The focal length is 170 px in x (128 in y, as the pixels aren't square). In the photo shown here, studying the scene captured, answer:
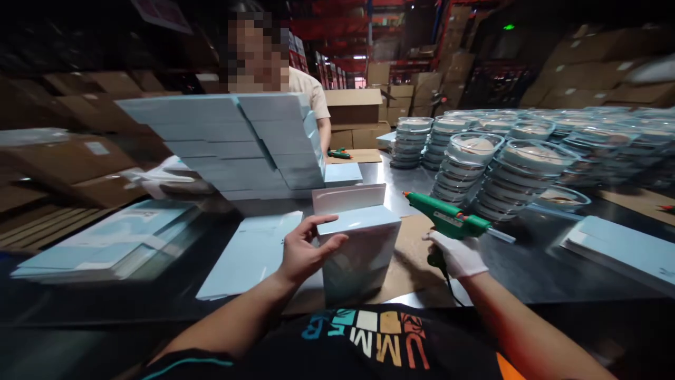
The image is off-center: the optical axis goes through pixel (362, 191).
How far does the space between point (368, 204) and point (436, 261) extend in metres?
0.203

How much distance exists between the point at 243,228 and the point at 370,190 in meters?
0.523

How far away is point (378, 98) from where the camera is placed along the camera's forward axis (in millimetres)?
1814

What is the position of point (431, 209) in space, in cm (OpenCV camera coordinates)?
(13.6, 4.8, 32.8)

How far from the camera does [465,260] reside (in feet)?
0.903

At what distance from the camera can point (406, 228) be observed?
1.791 ft

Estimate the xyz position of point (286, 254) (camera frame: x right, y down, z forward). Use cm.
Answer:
(-11.0, 12.0, 24.3)

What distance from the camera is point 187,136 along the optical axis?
1.540ft

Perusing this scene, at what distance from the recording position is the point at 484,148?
0.454 meters

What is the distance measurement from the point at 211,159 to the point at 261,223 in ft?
1.023

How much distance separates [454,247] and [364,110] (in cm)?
221.1

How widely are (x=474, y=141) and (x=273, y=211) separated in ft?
2.977

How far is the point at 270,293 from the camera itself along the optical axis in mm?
233

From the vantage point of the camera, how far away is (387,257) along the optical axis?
318 mm

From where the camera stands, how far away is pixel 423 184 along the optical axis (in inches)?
33.78

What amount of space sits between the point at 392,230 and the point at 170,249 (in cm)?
72.5

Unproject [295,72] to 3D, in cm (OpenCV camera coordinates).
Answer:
(-30.7, -72.0, 76.6)

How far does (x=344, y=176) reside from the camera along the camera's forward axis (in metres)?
0.645
